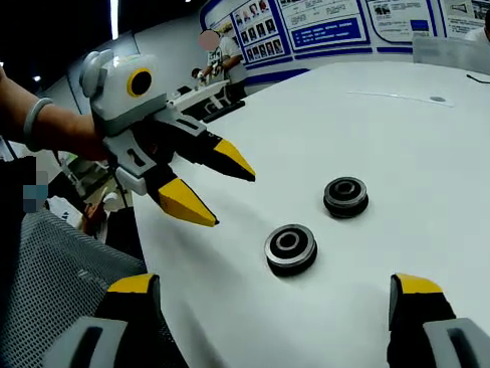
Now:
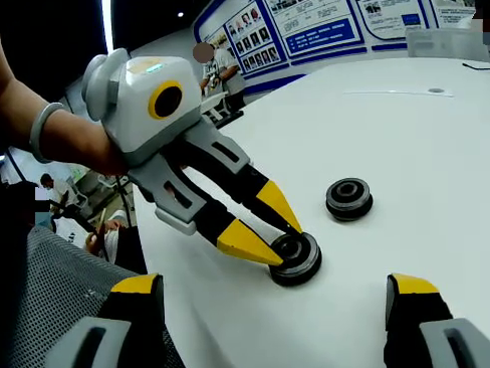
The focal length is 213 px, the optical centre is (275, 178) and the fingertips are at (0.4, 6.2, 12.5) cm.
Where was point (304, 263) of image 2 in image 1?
[301, 255]
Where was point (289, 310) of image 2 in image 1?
[283, 300]
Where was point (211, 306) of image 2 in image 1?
[204, 293]
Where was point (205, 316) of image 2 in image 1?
[198, 303]
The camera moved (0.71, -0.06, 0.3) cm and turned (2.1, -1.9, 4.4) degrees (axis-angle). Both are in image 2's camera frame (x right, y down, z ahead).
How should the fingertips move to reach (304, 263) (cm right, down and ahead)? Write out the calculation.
In image 1: (301, 255)
Lens distortion: too large to triangulate
Estimated depth ≈ 14.1 cm
Right of the camera ≈ 2.1 cm
Down from the camera ≈ 6.0 cm
From the fingertips = (right, down, depth) - fingertips = (2.1, 6.0, 14.1) - (0.4, 6.2, 12.5) = (1.7, -0.2, 1.6) cm
Between the fingers? no
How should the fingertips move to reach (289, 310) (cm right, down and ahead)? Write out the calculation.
In image 1: (283, 300)
Lens distortion: large, but it has little effect on this depth
Corrected for the turn = (283, 300) rotated by (-2.1, 1.9, -4.4) degrees = (300, 310)
Shift in x = 300 - 289 = 11 px
Pixels from centre = 300 - 275 = 25 px
Depth = (focal length × move right - pixels from centre × move ahead) / shift = (213 × 0.71 - 25 × 0.3) / 11 = (151.23 - 7.5) / 11 = 143.73 / 11 = 13.1 cm
Right of the camera ≈ 1.0 cm
Down from the camera ≈ 9.4 cm
From the fingertips = (right, down, depth) - fingertips = (1.0, 9.4, 13.1) - (0.4, 6.2, 12.5) = (0.6, 3.2, 0.6) cm
Between the fingers? no
